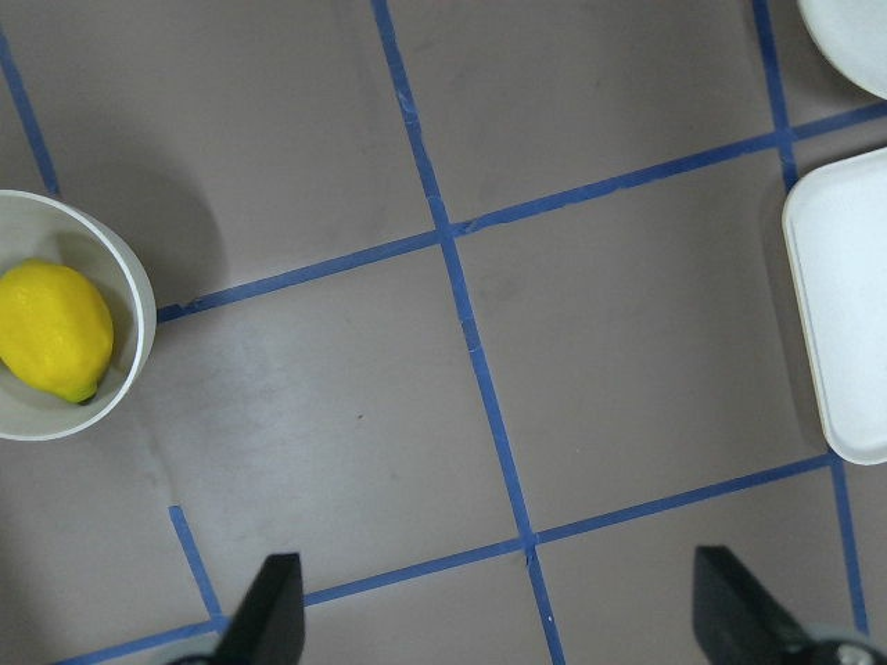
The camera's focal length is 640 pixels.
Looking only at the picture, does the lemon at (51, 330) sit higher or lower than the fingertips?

higher

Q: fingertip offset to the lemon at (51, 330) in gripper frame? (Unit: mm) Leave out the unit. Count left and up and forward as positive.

252, 33, 235

